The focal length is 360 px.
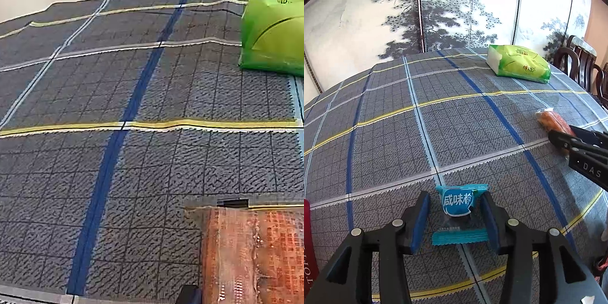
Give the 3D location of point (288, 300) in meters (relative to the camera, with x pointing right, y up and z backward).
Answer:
(0.041, -0.046, -0.098)

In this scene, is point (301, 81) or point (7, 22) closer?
point (301, 81)

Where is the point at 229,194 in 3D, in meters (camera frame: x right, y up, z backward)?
(0.035, -0.019, -0.158)

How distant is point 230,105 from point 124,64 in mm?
105

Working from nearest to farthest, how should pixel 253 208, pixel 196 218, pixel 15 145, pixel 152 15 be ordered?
pixel 253 208, pixel 196 218, pixel 15 145, pixel 152 15

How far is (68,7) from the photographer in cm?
45.5

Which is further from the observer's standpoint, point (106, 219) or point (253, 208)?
point (106, 219)

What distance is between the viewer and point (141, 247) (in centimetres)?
14.8

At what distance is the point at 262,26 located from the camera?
8.21 inches

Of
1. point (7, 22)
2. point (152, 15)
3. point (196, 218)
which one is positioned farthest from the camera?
point (7, 22)

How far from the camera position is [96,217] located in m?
0.166

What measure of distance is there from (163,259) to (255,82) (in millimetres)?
139

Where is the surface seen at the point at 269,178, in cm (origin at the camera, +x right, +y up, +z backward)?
(5.5, -1.2, -16.0)

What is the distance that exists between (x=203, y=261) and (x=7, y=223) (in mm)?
113

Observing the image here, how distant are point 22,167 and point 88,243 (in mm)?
80

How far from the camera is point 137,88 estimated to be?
0.246 metres

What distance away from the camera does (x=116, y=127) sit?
21.5 centimetres

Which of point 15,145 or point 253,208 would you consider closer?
point 253,208

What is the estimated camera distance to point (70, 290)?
0.140m

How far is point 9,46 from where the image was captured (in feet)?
1.275

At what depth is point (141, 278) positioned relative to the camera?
0.449ft

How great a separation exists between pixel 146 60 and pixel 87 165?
11.7 cm

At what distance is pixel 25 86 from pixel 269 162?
21.8cm
